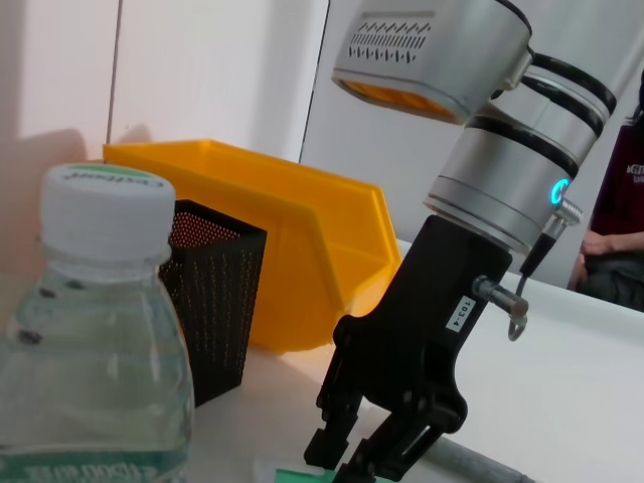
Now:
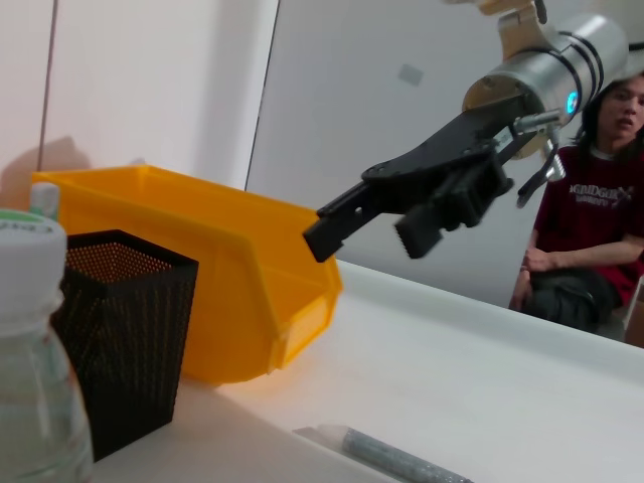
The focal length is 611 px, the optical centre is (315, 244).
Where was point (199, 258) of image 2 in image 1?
[267, 227]
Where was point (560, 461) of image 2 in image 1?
[626, 440]
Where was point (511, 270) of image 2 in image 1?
[572, 249]
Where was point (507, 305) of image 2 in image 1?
[566, 286]
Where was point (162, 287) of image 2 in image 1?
[234, 254]
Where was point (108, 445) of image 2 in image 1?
hidden
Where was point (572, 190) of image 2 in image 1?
[629, 170]
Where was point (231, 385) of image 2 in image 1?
[295, 354]
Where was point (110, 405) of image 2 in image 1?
hidden
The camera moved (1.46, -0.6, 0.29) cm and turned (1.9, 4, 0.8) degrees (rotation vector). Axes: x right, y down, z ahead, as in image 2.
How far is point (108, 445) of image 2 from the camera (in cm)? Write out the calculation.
In image 1: hidden, so can't triangulate
Depth ≈ 34.7 cm
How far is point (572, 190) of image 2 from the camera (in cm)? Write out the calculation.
In image 1: (629, 170)
Lens distortion: small
With the camera's turn undone = (629, 170) rotated by (-1.9, -4, -0.8) degrees = (575, 189)
Disparity in x = 575 − 572 = 3 px, too small to triangulate
Depth ≈ 201.0 cm
